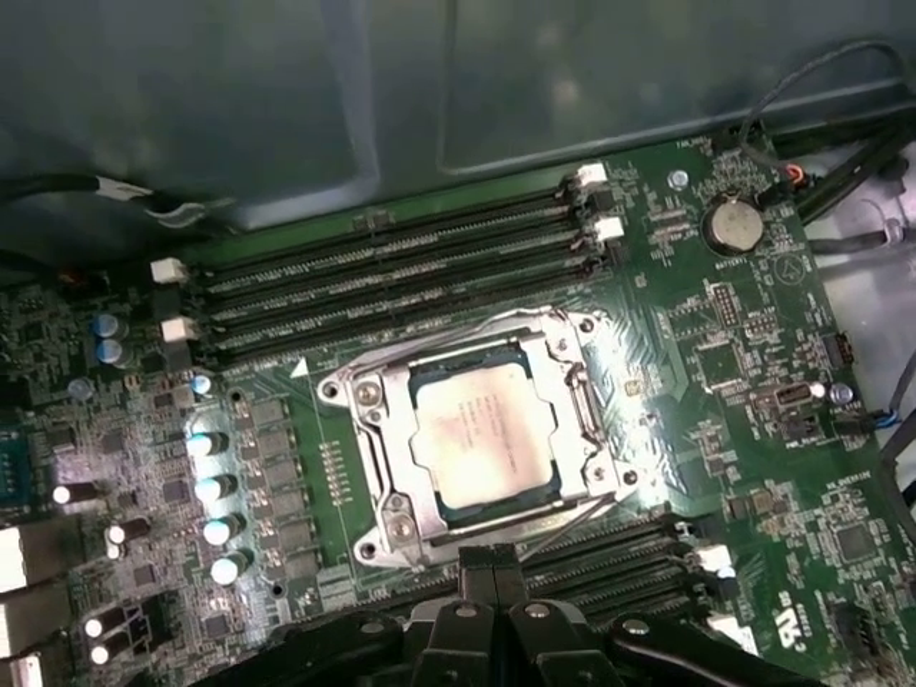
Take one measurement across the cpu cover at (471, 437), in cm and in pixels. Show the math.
Actual size ≈ 8.2 cm
Edge pixels: (364, 468), (594, 403)
Size in pixels = √((594 - 364)² + (468 - 403)²) = 239 px
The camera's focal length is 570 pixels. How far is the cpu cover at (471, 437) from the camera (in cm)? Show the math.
Depth = focal length · actual size / size in pixels = 570 · 8.2 / 239 = 19.6 cm
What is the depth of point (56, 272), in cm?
17.9
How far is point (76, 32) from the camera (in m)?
0.11
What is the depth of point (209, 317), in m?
0.19
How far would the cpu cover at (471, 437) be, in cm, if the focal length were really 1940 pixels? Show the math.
Depth = focal length · actual size / size in pixels = 1940 · 8.2 / 239 = 66.6 cm
